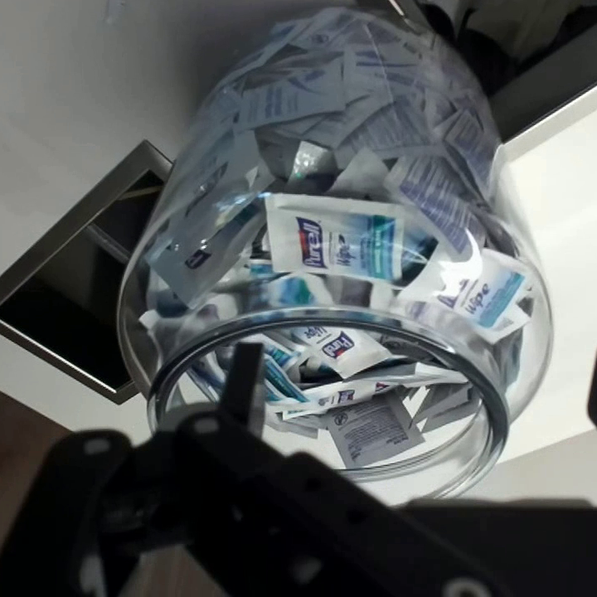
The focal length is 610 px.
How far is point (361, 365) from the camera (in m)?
0.321
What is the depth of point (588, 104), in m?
0.424
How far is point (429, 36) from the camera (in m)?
0.376
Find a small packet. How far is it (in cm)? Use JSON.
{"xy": [346, 229], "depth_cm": 26.0}
